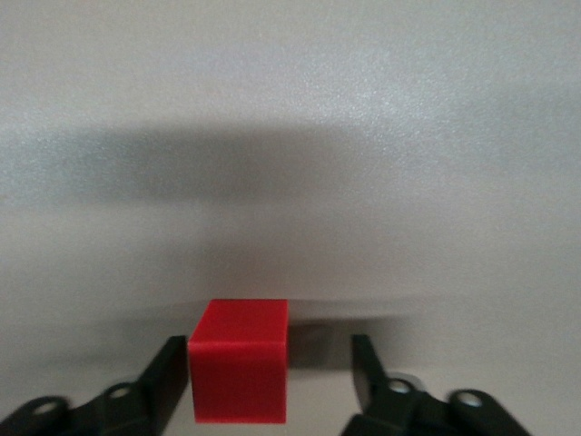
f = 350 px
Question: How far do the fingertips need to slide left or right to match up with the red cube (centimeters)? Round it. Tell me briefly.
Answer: 1 cm to the left, more or less.

